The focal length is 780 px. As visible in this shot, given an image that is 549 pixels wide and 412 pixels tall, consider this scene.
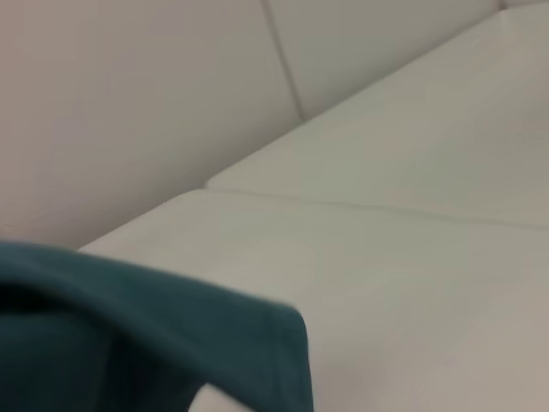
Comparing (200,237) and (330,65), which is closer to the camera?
(200,237)

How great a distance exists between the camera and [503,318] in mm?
432

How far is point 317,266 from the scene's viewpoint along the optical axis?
0.58 metres

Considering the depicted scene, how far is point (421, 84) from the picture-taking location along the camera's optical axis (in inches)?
37.74

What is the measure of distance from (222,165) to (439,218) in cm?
43.7

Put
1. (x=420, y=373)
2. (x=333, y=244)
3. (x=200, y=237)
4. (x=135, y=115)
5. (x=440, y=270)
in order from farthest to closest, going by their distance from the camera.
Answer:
1. (x=135, y=115)
2. (x=200, y=237)
3. (x=333, y=244)
4. (x=440, y=270)
5. (x=420, y=373)

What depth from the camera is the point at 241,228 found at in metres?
0.71

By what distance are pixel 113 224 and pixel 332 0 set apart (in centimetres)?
41.6

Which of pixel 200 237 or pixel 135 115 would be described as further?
pixel 135 115

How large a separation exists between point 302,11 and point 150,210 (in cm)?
34.3

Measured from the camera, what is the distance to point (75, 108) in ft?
2.82

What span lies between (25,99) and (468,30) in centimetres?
65.6

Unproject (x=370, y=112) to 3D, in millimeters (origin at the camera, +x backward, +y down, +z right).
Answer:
(-925, -112, 115)

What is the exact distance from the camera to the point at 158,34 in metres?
0.90

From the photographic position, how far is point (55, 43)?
0.84 meters

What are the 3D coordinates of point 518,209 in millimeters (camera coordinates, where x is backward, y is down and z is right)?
(-549, 2, 172)

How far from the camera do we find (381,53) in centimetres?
110.0

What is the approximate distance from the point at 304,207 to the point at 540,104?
0.25m

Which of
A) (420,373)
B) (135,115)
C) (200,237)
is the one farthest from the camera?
(135,115)

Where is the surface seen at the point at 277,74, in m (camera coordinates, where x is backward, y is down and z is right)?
(-1.005, -0.169, 0.004)

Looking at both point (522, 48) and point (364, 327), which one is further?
point (522, 48)

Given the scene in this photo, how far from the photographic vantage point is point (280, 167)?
847 millimetres

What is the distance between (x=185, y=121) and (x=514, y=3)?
58.0 cm
